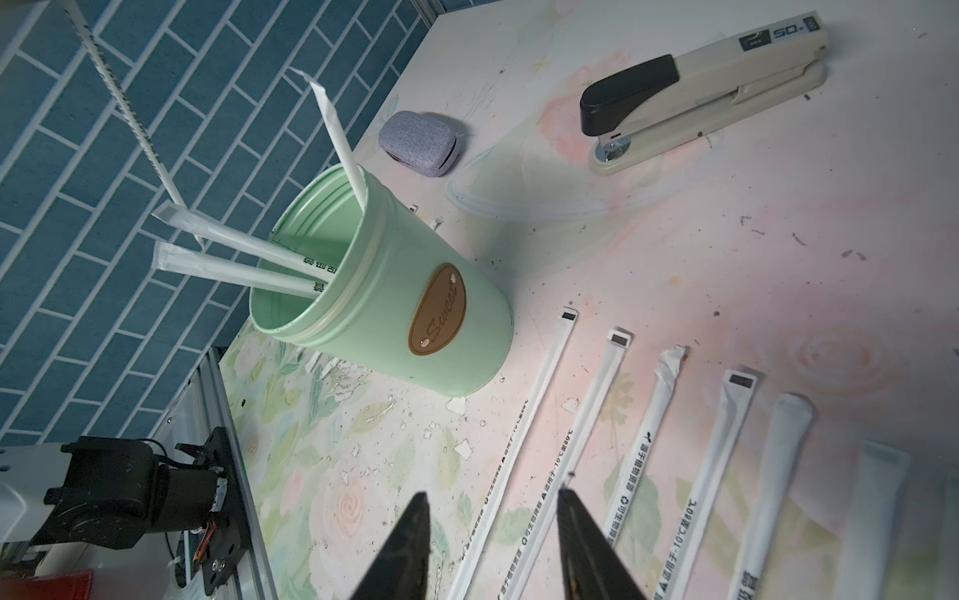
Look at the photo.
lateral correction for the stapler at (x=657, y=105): right
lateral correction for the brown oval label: left
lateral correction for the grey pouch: left
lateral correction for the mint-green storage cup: left
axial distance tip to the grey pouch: 39.7cm
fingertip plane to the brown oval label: 12.8cm
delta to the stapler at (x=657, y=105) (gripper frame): right: 12.2cm, up: 10.3cm, forward: 21.6cm
